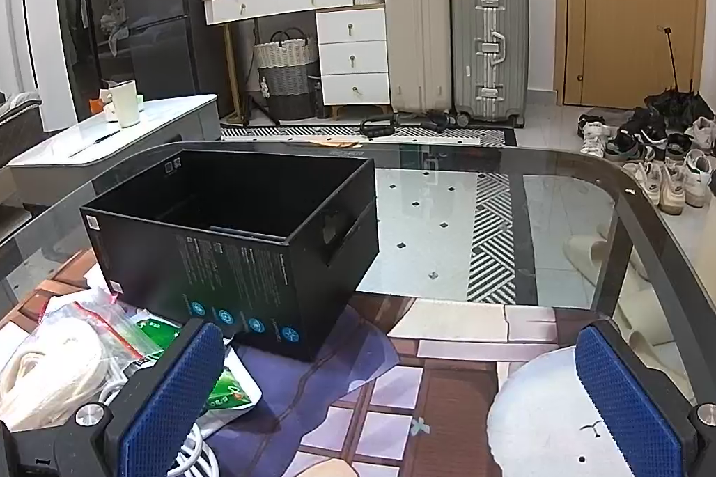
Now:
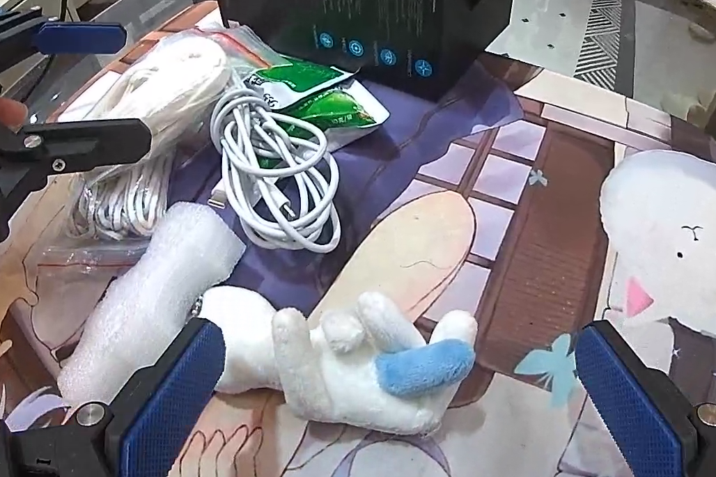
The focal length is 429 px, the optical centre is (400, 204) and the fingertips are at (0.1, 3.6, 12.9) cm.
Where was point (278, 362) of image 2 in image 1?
out of view
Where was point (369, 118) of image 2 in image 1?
[244, 397]
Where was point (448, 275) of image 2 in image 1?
out of view
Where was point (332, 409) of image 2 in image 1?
out of view
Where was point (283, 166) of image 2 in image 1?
[167, 469]
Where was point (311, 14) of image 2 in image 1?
[180, 283]
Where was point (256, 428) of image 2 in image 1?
out of view
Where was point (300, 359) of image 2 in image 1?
out of view
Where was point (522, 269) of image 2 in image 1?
out of view
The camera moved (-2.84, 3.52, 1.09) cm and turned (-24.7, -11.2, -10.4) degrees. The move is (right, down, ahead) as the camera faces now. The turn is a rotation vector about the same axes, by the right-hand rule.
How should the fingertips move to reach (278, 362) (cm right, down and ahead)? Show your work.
Same point in image 1: out of view, so can't triangulate
Estimated depth ≈ 11.3 cm
Right of the camera ≈ -3.5 cm
Down from the camera ≈ 4.5 cm
Offset = (right, down, depth) - fingertips = (-3.5, 4.5, 11.3) - (0.1, 3.6, 12.9) = (-3.6, 0.9, -1.6) cm
Between the fingers? maybe
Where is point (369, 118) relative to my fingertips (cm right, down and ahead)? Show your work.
Same point in image 1: (244, 397)
Lens distortion: too large to triangulate
Estimated depth ≈ 19.5 cm
Right of the camera = (x - centre x) × depth / focal length = (369 - 400) × 19.5 / 429 = -1.4 cm
Down from the camera = (y - centre y) × depth / focal length = (118 - 204) × 19.5 / 429 = -3.9 cm
Offset = (right, down, depth) - fingertips = (-1.4, -3.9, 19.5) - (0.1, 3.6, 12.9) = (-1.5, -7.5, 6.6) cm
Between the fingers? no
